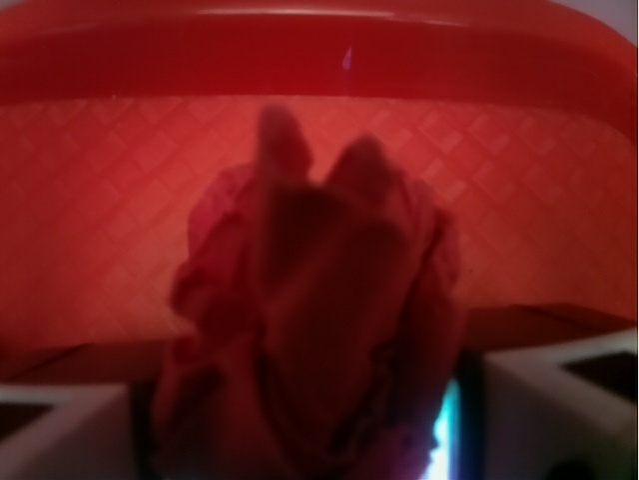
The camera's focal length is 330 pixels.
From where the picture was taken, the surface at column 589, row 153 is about 2.5 in away.
